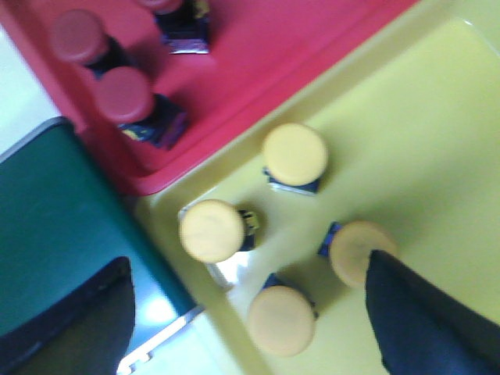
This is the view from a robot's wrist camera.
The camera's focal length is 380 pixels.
In image terms, which way, left or right, should the gripper shift to go from the yellow button @ (294, 150) over to the red button @ (123, 95)?
left
If this photo were printed on thin paper and held up to a light, would the red button @ (123, 95) look to the right or left of the yellow button @ (294, 150) when seen from the front?
left
